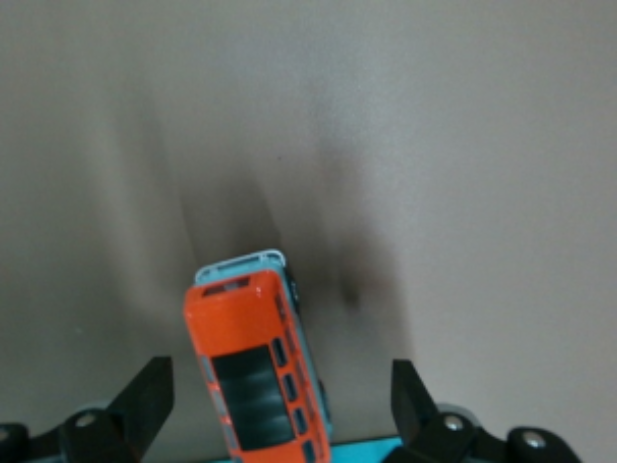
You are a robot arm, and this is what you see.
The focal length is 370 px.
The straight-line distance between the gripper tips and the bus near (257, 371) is 0.6 inches.
